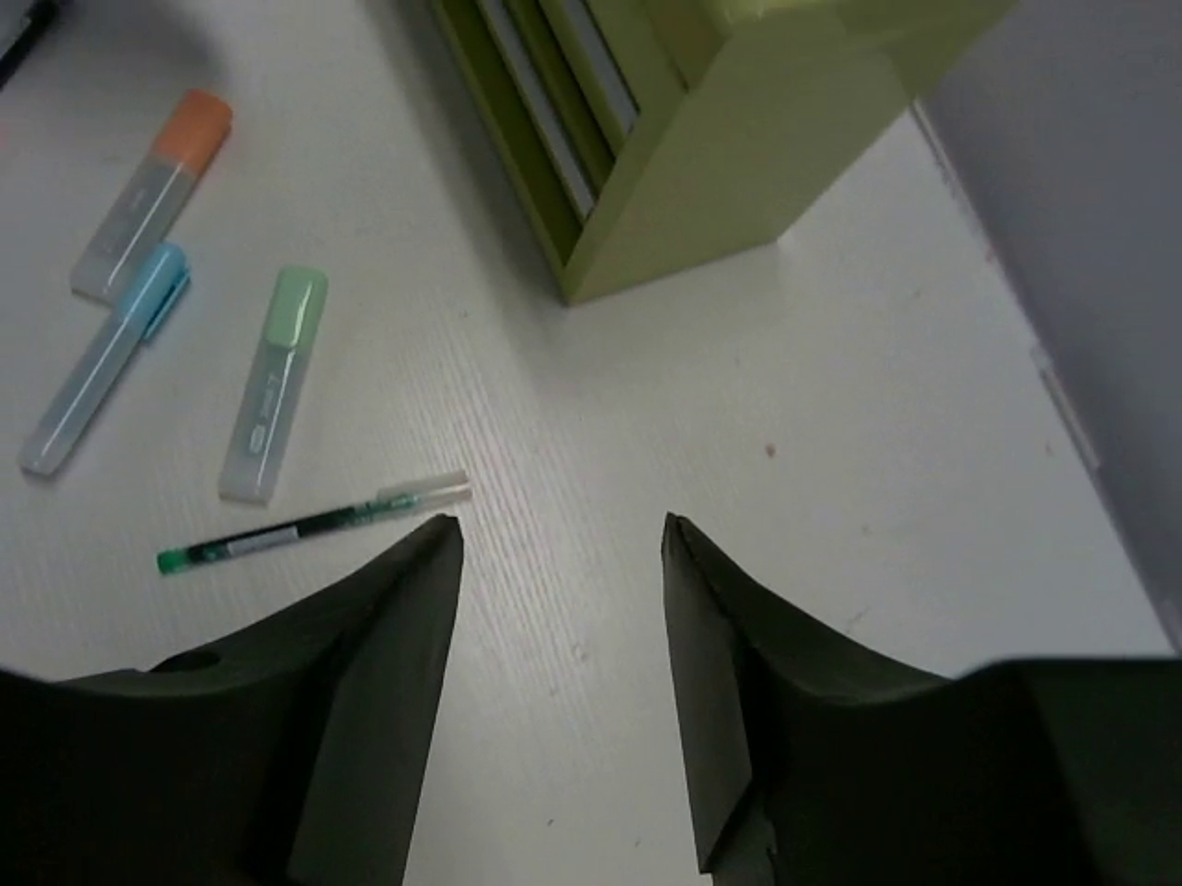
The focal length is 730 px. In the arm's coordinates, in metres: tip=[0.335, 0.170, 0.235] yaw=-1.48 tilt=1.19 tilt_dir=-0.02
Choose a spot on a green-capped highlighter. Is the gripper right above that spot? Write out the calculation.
Green-capped highlighter: pixel (301, 287)
Spot straight below the gripper: (450, 609)
Gap right in the picture ≈ -0.085 m
Gap up in the picture ≈ 0.156 m
Picture right, in the arm's axes = (cos(yaw), sin(yaw)) = (cos(-1.48), sin(-1.48)) = (0.091, -0.996)
Picture up, in the arm's axes = (-sin(yaw), cos(yaw)) = (0.996, 0.091)
Move = gap right × picture right + gap up × picture up = -0.085 × (0.091, -0.996) + 0.156 × (0.996, 0.091) = (0.148, 0.099) m
Goal = tip + move = (0.335, 0.170) + (0.148, 0.099) = (0.483, 0.269) m
Length of the move = √(0.148² + 0.099²) = 0.178 m
Lined up (within 0.02 m)? 0.178 ≥ 0.02, so no
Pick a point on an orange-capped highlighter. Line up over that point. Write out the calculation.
Orange-capped highlighter: pixel (137, 222)
Spot straight below the gripper: (450, 609)
Gap right in the picture ≈ -0.163 m
Gap up in the picture ≈ 0.179 m
Picture right, in the arm's axes = (cos(yaw), sin(yaw)) = (cos(-1.48), sin(-1.48)) = (0.091, -0.996)
Picture up, in the arm's axes = (-sin(yaw), cos(yaw)) = (0.996, 0.091)
Move = gap right × picture right + gap up × picture up = -0.163 × (0.091, -0.996) + 0.179 × (0.996, 0.091) = (0.163, 0.179) m
Goal = tip + move = (0.335, 0.170) + (0.163, 0.179) = (0.498, 0.349) m
Length of the move = √(0.163² + 0.179²) = 0.242 m
Lined up to begin with (within 0.02 m)? 0.242 ≥ 0.02, so no
